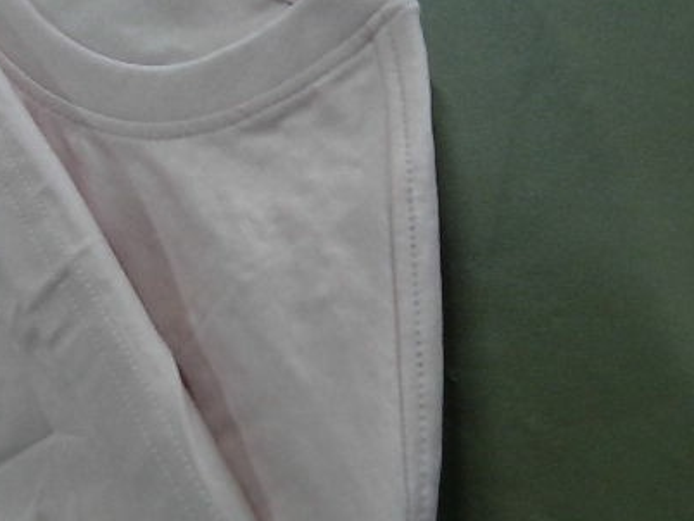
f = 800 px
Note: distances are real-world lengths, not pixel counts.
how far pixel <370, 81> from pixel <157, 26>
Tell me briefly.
About 64 mm.
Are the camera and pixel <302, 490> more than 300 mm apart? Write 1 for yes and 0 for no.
0
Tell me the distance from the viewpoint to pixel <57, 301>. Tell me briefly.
Around 218 mm.
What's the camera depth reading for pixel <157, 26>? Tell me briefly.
About 226 mm.
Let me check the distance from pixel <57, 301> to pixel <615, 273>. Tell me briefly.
approx 148 mm
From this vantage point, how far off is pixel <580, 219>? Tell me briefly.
Approximately 204 mm.
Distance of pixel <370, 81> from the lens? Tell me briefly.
Depth: 215 mm.
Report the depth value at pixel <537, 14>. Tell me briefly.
211 mm.
